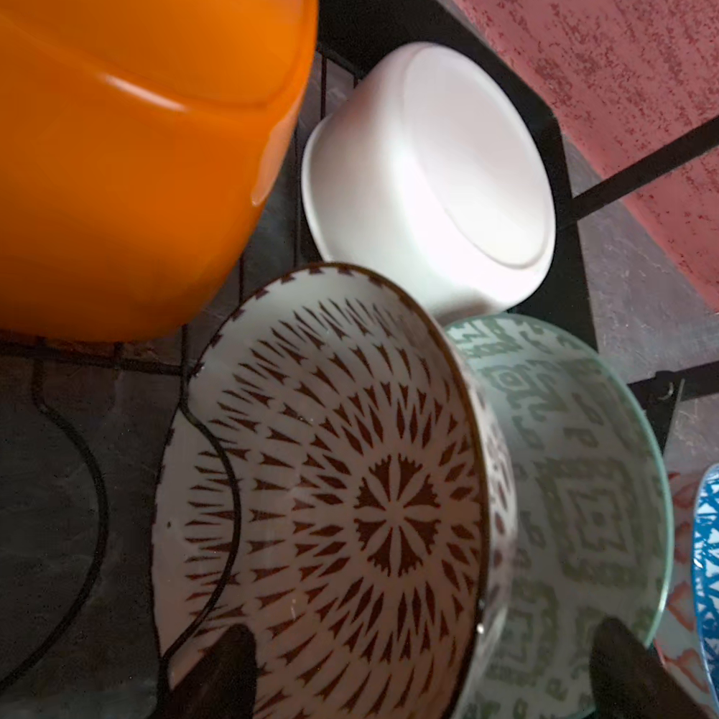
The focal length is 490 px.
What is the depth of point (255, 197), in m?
0.11
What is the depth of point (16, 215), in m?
0.09
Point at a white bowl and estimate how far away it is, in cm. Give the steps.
Position in the image: (433, 180)
Opposite edges: (341, 103), (533, 292)
Apparent span = sqrt((533 - 341)^2 + (292 - 103)^2) = 269 px
Real span ≈ 9.8 cm
Distance = focal length * real span / apparent span = 490 * 9.8 / 269 = 17.9 cm
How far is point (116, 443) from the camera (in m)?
0.15
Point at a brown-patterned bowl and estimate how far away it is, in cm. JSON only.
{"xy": [336, 521], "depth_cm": 15.6}
